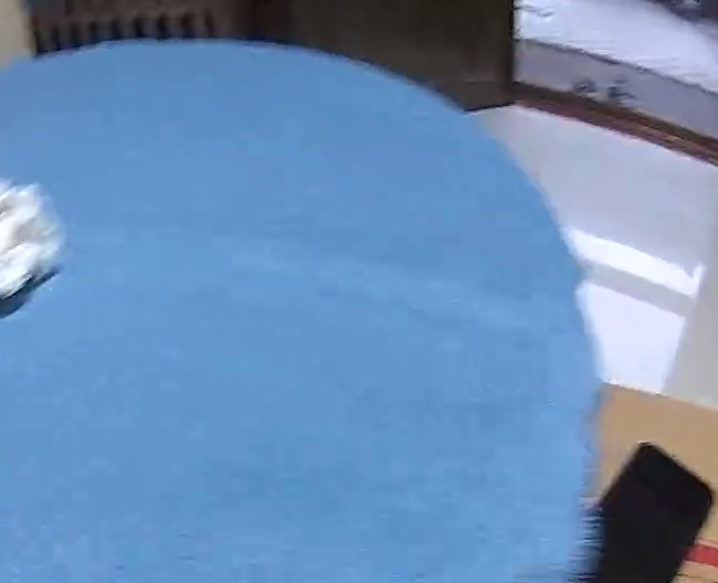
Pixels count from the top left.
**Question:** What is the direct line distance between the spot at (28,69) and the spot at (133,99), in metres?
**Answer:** roughly 0.259 metres

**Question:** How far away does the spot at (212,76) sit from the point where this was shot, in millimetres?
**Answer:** roughly 581 millimetres

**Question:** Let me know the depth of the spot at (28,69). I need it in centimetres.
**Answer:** roughly 68.5 centimetres

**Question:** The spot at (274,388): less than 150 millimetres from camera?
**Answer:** no

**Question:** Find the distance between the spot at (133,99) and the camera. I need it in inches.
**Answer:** roughly 20.9 inches

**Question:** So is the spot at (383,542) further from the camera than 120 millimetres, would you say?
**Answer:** yes

